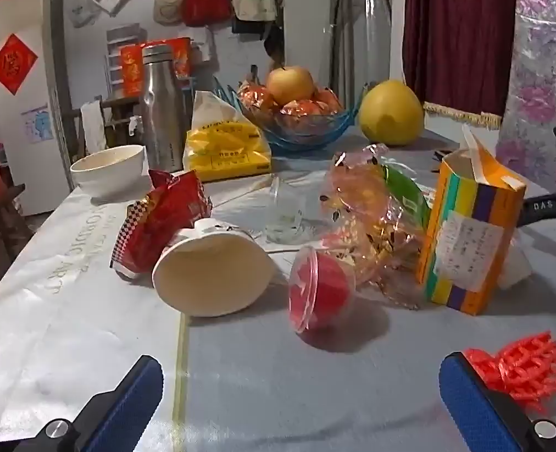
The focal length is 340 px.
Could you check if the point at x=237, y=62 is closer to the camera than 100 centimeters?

No

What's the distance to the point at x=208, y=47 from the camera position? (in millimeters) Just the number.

2138

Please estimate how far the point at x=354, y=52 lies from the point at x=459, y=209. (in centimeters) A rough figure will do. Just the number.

238

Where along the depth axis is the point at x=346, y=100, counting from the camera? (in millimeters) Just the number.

2347

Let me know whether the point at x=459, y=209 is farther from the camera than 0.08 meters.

Yes

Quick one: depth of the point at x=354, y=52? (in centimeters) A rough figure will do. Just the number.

218

